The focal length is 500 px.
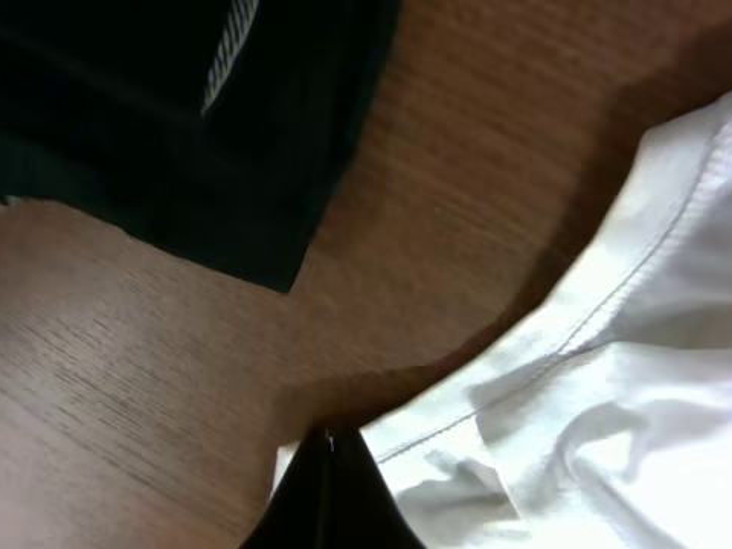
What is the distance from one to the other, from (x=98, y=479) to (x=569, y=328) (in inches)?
8.28

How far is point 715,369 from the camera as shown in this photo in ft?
0.476

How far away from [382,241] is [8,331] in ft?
0.551

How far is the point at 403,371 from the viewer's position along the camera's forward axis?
176 mm

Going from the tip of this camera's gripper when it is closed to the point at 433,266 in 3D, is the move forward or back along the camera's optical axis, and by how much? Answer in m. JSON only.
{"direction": "forward", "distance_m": 0.068}

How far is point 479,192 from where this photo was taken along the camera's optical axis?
6.07 inches

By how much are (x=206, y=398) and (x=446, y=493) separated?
0.322 ft

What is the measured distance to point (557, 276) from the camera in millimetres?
157

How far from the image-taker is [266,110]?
14.1 centimetres

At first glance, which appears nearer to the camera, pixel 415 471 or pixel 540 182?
pixel 540 182

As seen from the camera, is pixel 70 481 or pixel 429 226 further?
pixel 70 481

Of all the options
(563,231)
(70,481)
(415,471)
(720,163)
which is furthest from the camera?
(70,481)

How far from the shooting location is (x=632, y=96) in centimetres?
14.0

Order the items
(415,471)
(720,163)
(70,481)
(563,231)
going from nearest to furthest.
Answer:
(720,163) < (563,231) < (415,471) < (70,481)

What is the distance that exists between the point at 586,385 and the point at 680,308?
0.112ft

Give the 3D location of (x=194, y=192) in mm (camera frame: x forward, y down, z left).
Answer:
(153, -26, 54)

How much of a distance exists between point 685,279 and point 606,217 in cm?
2.7

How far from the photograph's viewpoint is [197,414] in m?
0.197

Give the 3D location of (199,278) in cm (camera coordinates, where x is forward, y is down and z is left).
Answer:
(17.9, 0.1, 6.2)

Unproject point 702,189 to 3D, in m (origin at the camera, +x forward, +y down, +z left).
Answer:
(0.135, -0.022, -0.089)

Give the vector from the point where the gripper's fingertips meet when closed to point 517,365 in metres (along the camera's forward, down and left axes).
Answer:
(0.060, -0.006, -0.053)

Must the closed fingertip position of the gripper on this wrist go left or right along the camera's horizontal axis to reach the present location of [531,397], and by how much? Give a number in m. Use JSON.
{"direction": "right", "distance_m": 0.057}

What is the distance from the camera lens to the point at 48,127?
0.485ft

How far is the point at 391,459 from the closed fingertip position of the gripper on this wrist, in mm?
92

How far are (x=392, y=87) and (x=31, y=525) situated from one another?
267 mm

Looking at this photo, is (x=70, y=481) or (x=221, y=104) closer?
(x=221, y=104)

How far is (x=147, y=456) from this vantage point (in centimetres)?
20.9
